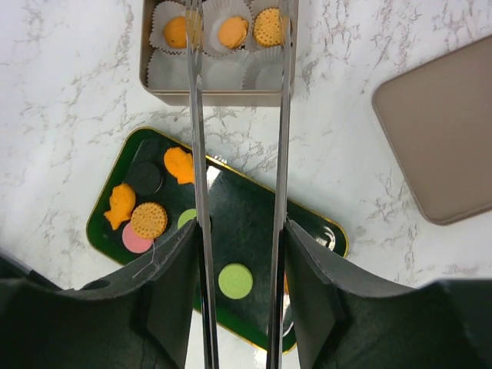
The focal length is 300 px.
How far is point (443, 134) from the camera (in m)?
0.357
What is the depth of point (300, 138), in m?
0.385
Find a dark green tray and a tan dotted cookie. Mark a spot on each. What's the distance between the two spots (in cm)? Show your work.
Dark green tray: at (241, 204), depth: about 39.1 cm
Tan dotted cookie: at (149, 217), depth: about 39.6 cm
Offset in the image plane: about 12.3 cm
Depth offset = 39.6 - 39.1 = 0.5 cm
Total distance = sqrt(offset in the image plane^2 + depth offset^2) = sqrt(12.3^2 + 0.5^2) = 12.3 cm
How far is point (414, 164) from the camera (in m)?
0.361
